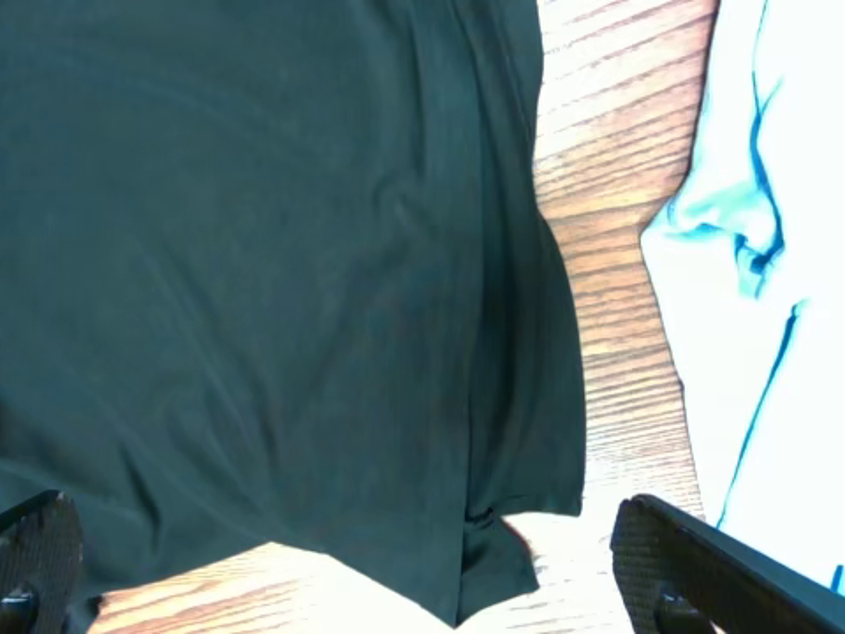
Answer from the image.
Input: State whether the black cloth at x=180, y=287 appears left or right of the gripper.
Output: left
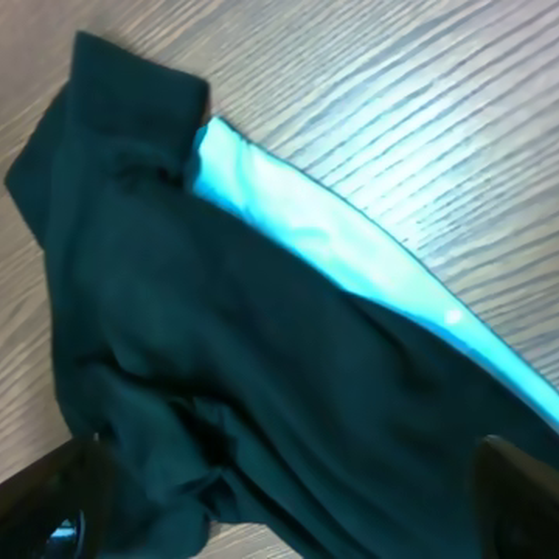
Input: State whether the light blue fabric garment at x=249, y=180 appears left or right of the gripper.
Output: left
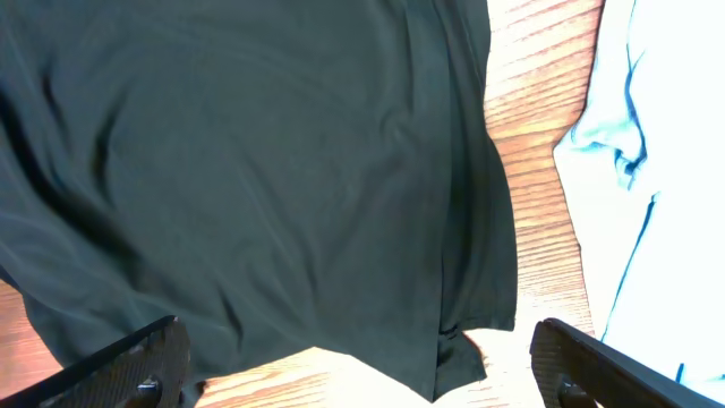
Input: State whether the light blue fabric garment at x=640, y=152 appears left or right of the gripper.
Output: right
